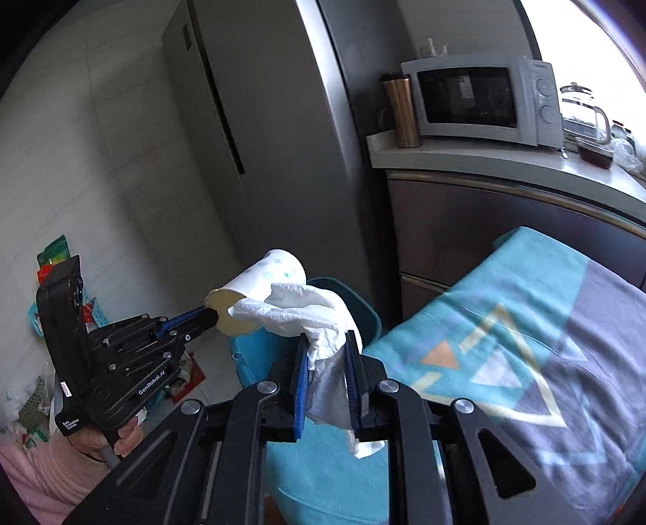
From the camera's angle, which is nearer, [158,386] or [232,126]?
[158,386]

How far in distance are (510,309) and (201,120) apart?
1.21 metres

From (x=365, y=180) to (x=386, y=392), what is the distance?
61.5 centimetres

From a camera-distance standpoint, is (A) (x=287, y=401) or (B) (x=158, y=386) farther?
(B) (x=158, y=386)

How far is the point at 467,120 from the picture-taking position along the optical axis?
50.5cm

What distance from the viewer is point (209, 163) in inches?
39.32

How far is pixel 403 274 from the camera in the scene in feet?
2.57

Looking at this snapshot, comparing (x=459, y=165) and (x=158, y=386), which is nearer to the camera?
(x=158, y=386)

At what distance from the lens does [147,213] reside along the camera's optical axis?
3.142 feet

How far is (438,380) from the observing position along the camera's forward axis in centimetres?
19.0

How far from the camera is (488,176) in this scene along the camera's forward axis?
420 millimetres

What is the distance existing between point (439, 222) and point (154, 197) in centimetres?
123.0

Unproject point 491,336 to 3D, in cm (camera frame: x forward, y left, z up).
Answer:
(20.3, -16.7, -5.7)

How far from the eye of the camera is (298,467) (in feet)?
0.53

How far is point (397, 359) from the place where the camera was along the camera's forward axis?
0.22 meters

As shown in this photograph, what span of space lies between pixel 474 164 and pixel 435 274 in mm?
353

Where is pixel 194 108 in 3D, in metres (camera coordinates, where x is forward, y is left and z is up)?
(0.802, 0.591, 0.774)

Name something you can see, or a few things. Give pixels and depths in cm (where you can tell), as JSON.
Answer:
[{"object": "cup", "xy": [263, 283]}, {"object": "crumpled white tissue", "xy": [315, 315], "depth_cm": 11.9}, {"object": "bin", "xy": [359, 307], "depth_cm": 38.8}]
